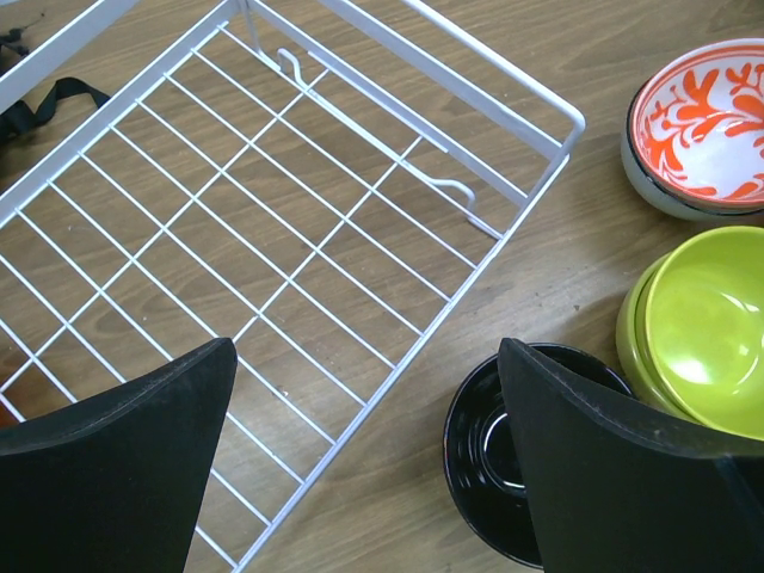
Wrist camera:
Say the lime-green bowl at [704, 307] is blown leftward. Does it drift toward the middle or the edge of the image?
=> the middle
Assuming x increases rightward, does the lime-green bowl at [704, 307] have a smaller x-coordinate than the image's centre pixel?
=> no
